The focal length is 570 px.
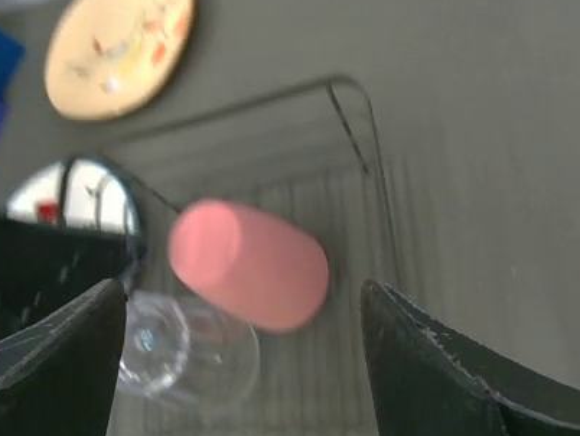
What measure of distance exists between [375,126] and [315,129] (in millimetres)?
53

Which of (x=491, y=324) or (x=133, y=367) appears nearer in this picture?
(x=133, y=367)

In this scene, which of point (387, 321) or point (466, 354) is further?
point (387, 321)

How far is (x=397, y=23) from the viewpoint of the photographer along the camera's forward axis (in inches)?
19.22

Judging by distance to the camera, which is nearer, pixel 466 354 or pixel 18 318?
pixel 466 354

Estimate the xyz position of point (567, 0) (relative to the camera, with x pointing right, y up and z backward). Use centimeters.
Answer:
(20.8, 16.3, -43.3)

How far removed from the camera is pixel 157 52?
587mm

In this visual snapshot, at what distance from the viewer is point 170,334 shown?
13.93 inches

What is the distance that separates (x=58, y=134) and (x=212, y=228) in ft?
1.23

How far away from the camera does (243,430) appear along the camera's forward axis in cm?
42.6

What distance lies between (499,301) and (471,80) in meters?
0.17

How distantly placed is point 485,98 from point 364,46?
11.8 cm

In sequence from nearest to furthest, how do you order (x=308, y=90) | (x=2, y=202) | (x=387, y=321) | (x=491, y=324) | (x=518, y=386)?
(x=518, y=386), (x=387, y=321), (x=491, y=324), (x=308, y=90), (x=2, y=202)

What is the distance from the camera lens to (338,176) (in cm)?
46.4

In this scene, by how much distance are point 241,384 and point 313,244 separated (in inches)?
4.59

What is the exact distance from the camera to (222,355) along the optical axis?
1.279 feet

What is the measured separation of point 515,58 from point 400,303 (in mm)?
371

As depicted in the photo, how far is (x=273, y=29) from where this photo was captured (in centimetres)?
54.3

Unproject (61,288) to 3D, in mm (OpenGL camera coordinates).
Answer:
(-96, -29, -232)

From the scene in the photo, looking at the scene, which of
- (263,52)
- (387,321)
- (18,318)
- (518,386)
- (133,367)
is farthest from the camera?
(263,52)

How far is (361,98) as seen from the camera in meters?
0.48

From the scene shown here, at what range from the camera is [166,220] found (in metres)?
0.52

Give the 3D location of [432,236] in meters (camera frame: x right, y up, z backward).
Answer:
(0.103, -0.013, -0.417)
